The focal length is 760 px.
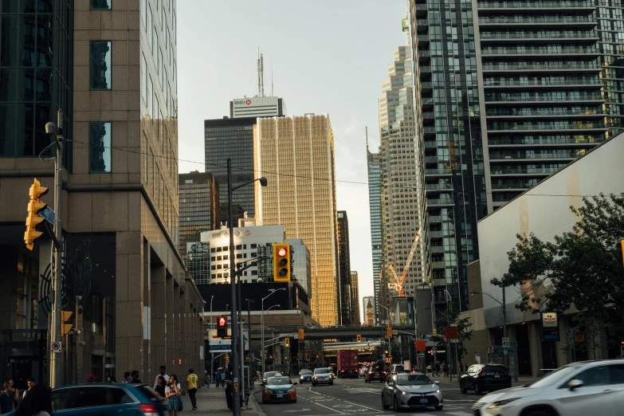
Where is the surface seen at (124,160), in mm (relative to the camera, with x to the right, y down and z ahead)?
(-8354, -2115, 33844)

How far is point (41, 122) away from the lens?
31359 mm

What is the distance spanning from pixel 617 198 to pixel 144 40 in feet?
83.3

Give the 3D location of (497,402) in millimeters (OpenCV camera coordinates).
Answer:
(3664, 3844, 14969)

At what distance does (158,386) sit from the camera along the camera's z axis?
2572cm

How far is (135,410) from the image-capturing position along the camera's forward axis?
15172 millimetres

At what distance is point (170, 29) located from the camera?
55.5m

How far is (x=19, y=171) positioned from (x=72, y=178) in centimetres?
256

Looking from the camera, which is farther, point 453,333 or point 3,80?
point 453,333

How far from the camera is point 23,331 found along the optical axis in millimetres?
30953

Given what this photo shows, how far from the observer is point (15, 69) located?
31469 millimetres

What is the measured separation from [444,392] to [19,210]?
25892mm

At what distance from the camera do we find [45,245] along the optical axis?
31469 millimetres

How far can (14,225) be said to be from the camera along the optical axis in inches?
1257

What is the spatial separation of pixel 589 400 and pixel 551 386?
0.70m

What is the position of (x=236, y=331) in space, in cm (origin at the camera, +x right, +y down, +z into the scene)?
(-308, 504, 3088)

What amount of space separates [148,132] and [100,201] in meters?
5.84

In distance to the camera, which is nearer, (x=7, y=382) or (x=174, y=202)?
(x=7, y=382)

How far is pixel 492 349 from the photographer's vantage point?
62.5 metres

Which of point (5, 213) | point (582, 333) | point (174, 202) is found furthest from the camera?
point (174, 202)

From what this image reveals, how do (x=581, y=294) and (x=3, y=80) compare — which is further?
(x=581, y=294)

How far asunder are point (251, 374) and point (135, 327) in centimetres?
4149

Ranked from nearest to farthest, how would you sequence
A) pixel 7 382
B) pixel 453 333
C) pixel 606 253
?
1. pixel 7 382
2. pixel 606 253
3. pixel 453 333
